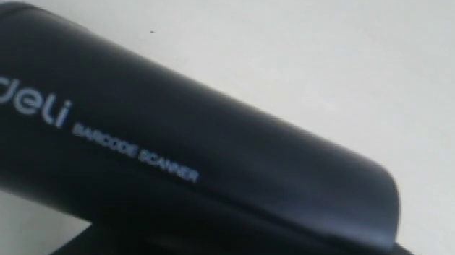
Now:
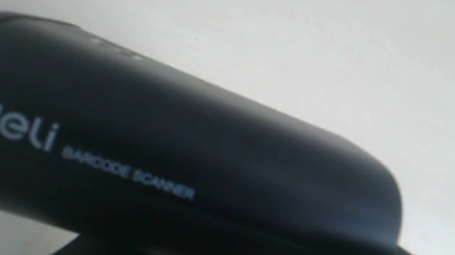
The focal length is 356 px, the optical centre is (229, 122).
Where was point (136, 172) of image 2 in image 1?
moved
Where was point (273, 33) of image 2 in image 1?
[354, 111]
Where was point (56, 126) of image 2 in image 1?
moved
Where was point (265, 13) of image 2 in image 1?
[346, 89]
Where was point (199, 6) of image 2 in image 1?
[277, 82]
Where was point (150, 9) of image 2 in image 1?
[227, 86]
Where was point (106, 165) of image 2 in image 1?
moved
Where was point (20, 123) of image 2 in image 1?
moved
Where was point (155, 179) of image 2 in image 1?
moved
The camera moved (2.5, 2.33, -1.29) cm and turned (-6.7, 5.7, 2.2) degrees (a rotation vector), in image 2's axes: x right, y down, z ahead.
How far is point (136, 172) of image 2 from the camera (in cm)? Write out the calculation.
Same point in image 1: it moved, so can't triangulate
Estimated depth ≈ 6.9 cm
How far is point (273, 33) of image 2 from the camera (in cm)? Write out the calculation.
Same point in image 1: (354, 111)
Lens distortion: small
Corrected for the turn = (354, 111) rotated by (6.7, -5.7, -2.2) degrees = (315, 66)
Disparity in x = 315 − 273 = 42 px
Pixels from centre = 315 − 229 = 86 px
Depth = (focal length × move right − pixels from centre × move ahead) ÷ disparity = (356 × 2.5 − 86 × (-1.29)) ÷ 42 = (890 − (-110.94)) ÷ 42 = 1000.94 ÷ 42 = 23.8 cm
